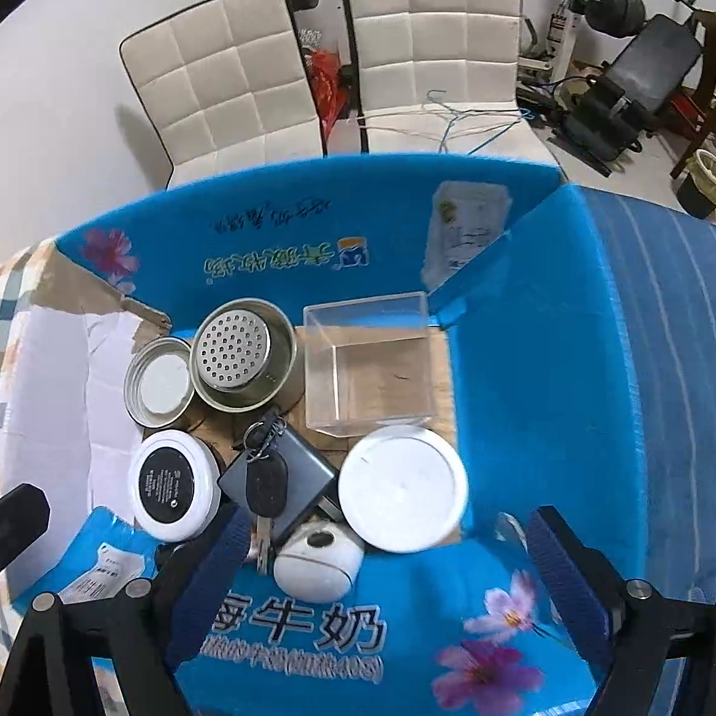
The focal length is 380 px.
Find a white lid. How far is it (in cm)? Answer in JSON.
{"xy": [402, 480], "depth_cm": 18.8}
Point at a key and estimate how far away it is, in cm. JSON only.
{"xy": [266, 491], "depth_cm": 19.9}
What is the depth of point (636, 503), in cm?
11.6
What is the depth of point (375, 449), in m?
0.192
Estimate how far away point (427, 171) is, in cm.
15.6
